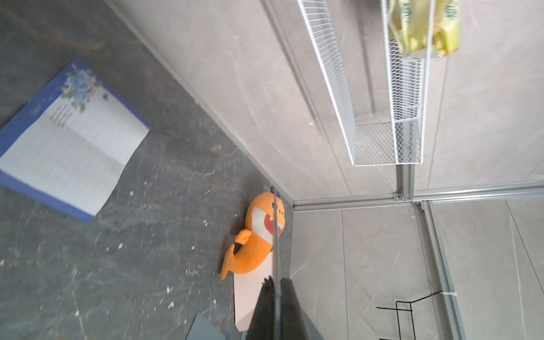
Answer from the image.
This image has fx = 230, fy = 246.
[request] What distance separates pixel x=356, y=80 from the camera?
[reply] 0.465 meters.
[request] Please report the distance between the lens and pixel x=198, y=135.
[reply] 0.495 meters.
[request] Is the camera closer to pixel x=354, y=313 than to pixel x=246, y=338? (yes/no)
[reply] No.
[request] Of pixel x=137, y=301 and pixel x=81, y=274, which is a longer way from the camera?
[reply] Pixel x=137, y=301.
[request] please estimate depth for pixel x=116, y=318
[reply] 0.318 meters.
